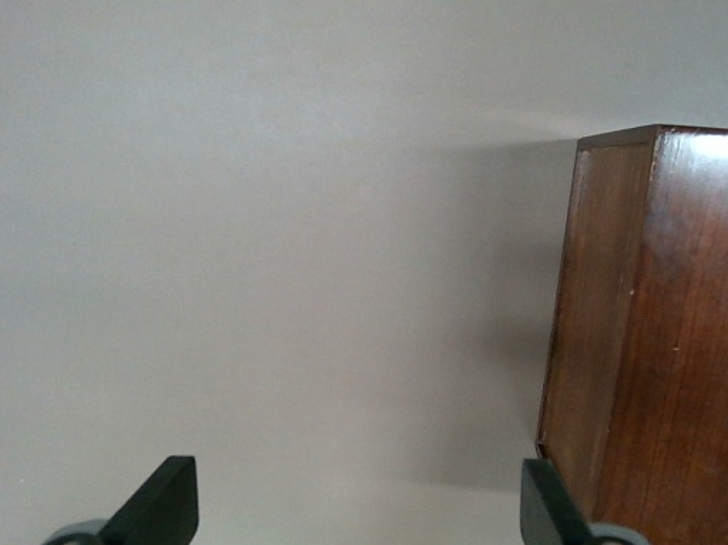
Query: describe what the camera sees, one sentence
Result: A shiny brown wooden box-like object stands at the right against a plain pale grey-beige surface, with two dark gripper fingers poking in at the bottom.
Query: Of the two, the point at x=187, y=532 and the box at x=703, y=359, which is closest to the camera?
Result: The point at x=187, y=532
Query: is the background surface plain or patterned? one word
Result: Plain
Query: Not the pixel distance, the real one: how far is the point at x=133, y=521 from the box at x=703, y=359? Use inches.
Result: Approx. 15.1 inches
Query: Is the point at x=714, y=2 further away from the camera than the point at x=133, y=521? Yes or no?
Result: Yes
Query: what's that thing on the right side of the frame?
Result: glossy brown wooden box or cabinet
